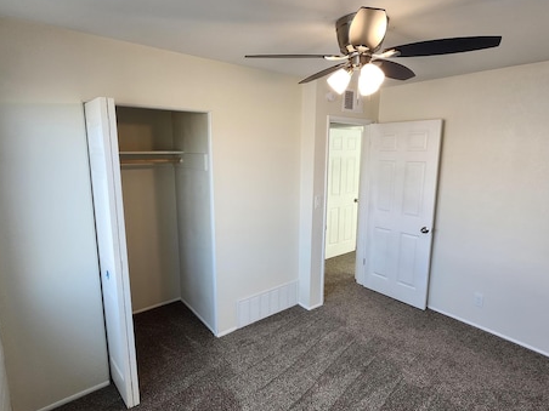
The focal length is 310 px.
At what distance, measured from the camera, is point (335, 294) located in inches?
145

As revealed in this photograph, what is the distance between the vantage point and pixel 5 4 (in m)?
1.48

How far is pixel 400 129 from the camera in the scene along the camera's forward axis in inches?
130

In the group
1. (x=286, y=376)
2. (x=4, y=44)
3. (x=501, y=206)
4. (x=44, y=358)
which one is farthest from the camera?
(x=501, y=206)

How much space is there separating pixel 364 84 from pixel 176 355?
246 cm

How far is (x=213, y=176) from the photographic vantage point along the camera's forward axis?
8.37 feet

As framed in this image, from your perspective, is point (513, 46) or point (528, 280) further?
point (528, 280)

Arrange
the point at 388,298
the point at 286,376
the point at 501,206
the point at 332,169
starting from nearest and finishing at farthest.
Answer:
the point at 286,376 → the point at 501,206 → the point at 388,298 → the point at 332,169

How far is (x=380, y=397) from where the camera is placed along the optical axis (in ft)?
7.13

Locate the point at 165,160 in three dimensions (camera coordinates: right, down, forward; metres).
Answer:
(-1.10, -0.45, 3.08)

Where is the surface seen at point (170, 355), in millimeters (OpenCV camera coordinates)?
(-865, 1244, 2572)

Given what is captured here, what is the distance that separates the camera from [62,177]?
1.88 m

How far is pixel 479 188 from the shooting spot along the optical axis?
2.89 meters

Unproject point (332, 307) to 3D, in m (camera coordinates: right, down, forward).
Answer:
(0.61, 1.09, 3.37)

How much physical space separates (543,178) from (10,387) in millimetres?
4057

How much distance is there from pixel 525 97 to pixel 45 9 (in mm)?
3367

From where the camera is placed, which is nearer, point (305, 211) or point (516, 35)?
point (516, 35)

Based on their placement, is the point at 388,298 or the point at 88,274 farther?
the point at 388,298

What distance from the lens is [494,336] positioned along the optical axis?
2.90 metres

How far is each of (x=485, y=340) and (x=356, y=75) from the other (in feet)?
8.70

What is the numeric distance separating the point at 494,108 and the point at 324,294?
2.49 metres

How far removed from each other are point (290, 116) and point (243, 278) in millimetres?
1603

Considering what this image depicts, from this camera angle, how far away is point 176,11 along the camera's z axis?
157cm
